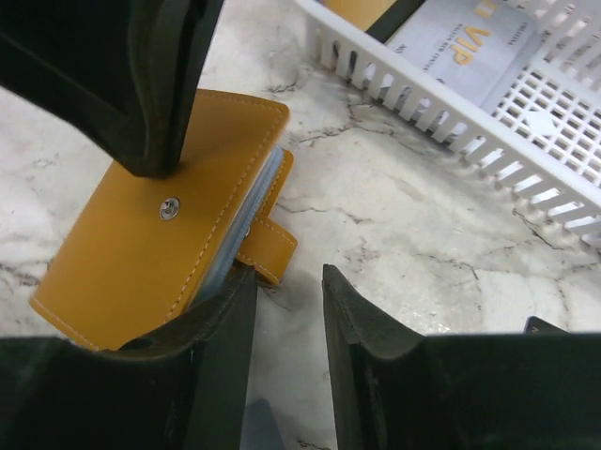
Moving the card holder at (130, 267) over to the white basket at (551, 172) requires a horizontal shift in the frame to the right.
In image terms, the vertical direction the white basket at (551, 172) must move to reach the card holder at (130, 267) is down.
